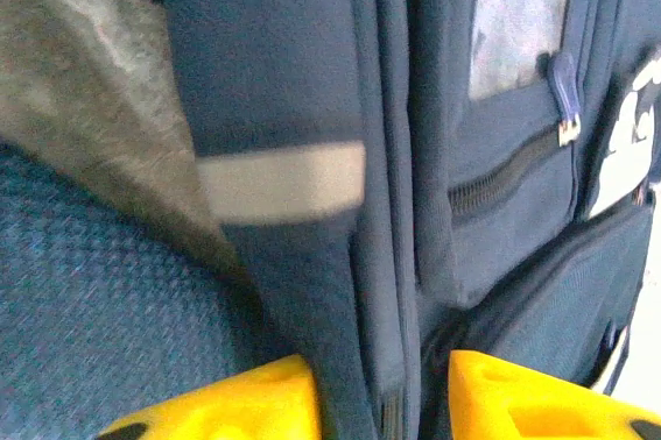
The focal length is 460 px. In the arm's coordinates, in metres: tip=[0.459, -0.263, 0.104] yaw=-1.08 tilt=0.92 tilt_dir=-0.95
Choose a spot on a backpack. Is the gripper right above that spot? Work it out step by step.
Backpack: at (434, 112)
Spot straight below the gripper: (379, 374)
Offset right in the picture ≈ 0.051 m
Offset up in the picture ≈ 0.044 m
Picture right, in the arm's axes = (cos(yaw), sin(yaw)) = (cos(-1.08), sin(-1.08)) = (0.471, -0.882)
Picture up, in the arm's axes = (-sin(yaw), cos(yaw)) = (0.882, 0.471)
Move = offset right × picture right + offset up × picture up = 0.051 × (0.471, -0.882) + 0.044 × (0.882, 0.471) = (0.063, -0.024) m
New position = tip + move = (0.459, -0.263) + (0.063, -0.024) = (0.522, -0.287) m
Length of the move = √(0.063² + (-0.024)²) = 0.067 m
Lined up (within 0.02 m)? 0.067 ≥ 0.02, so no
